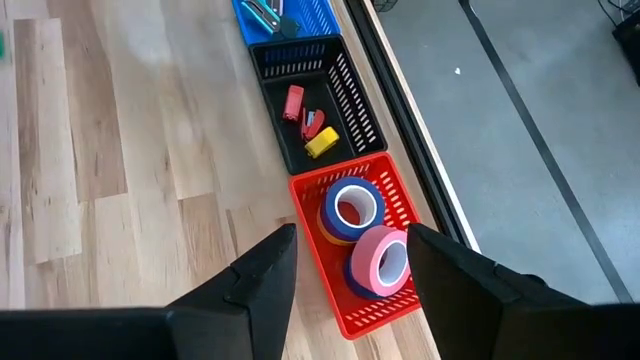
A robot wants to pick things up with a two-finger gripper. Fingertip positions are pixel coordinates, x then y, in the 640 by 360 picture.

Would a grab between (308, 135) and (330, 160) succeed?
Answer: Yes

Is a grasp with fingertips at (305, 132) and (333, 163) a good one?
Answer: Yes

